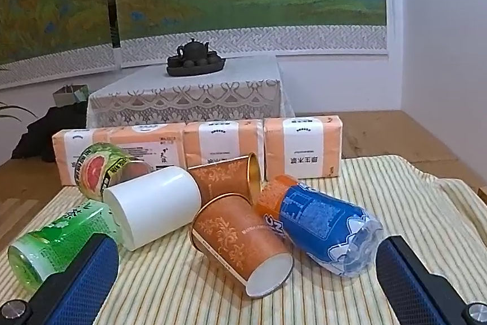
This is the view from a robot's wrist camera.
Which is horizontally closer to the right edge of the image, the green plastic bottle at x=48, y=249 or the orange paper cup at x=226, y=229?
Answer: the orange paper cup
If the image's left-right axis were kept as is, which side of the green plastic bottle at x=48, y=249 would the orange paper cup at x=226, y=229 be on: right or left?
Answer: right
